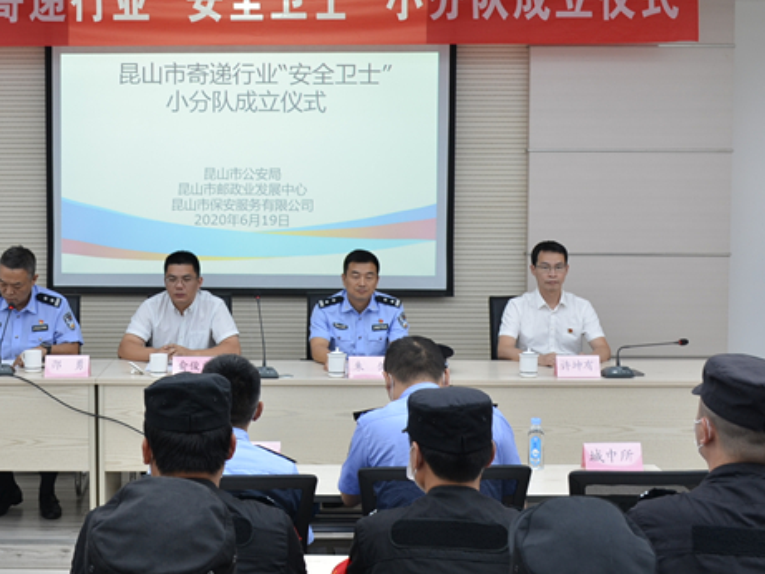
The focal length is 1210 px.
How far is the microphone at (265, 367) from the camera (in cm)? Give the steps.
Opposite edges: (255, 296), (275, 379)
Real size parallel to the image plane ≈ 39.8 cm
Size in the image = √((275 − 255)² + (379 − 296)²) = 85 px
Distance from the camera = focal length × real size / size in the image = 1210 × 39.8 / 85 = 566.6 cm
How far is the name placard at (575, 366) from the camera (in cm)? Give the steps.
Opposite edges: (555, 366), (600, 366)
Real size parallel to the image plane ≈ 21.9 cm
Size in the image = 600 − 555 = 45 px
Distance from the camera = focal length × real size / size in the image = 1210 × 21.9 / 45 = 588.9 cm
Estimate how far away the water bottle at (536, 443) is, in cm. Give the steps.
Opposite edges: (535, 417), (535, 470)
Real size parallel to the image plane ≈ 20.0 cm
Size in the image = 470 − 417 = 53 px
Distance from the camera = focal length × real size / size in the image = 1210 × 20.0 / 53 = 456.6 cm
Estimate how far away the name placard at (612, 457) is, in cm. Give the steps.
Opposite edges: (582, 456), (642, 456)
Real size parallel to the image plane ≈ 21.8 cm
Size in the image = 642 − 582 = 60 px
Distance from the camera = focal length × real size / size in the image = 1210 × 21.8 / 60 = 439.6 cm
